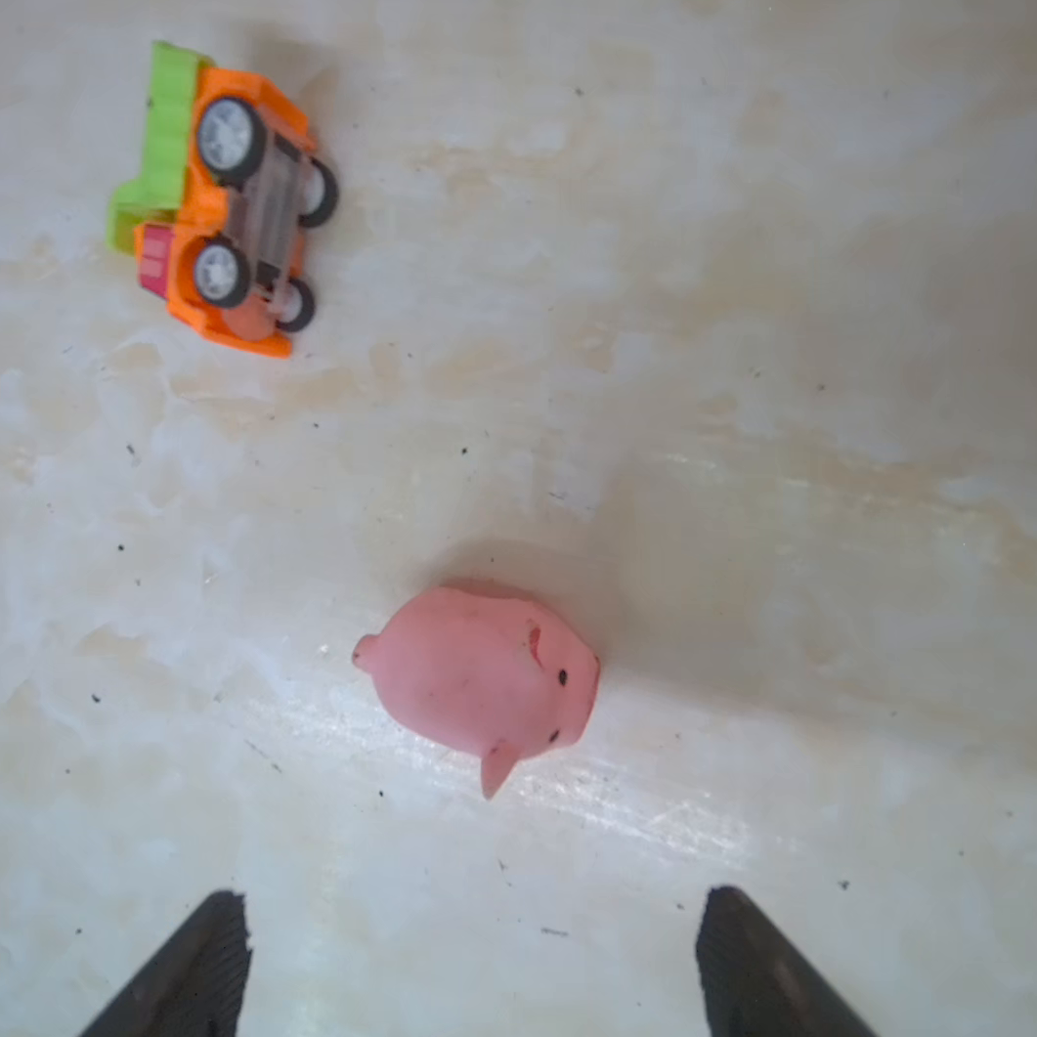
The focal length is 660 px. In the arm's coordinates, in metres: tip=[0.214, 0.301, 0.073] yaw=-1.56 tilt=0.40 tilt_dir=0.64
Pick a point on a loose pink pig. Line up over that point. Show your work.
Loose pink pig: at (479, 676)
Where the gripper would land: (508, 799)
Gap right in the picture: about -0.007 m
Gap up in the picture: about 0.023 m
Picture right, in the arm's axes = (cos(yaw), sin(yaw)) = (cos(-1.56), sin(-1.56)) = (0.011, -1.000)
Picture up, in the arm's axes = (-sin(yaw), cos(yaw)) = (1.000, 0.011)
Move = gap right * picture right + gap up * picture up = -0.007 * (0.011, -1.000) + 0.023 * (1.000, 0.011) = (0.023, 0.007) m
New position = tip + move = (0.214, 0.301) + (0.023, 0.007) = (0.237, 0.308) m
Distance to move = sqrt(0.023^2 + 0.007^2) = 0.024 m
Lined up before moving (within 0.02 m)? 0.024 >= 0.02, so no
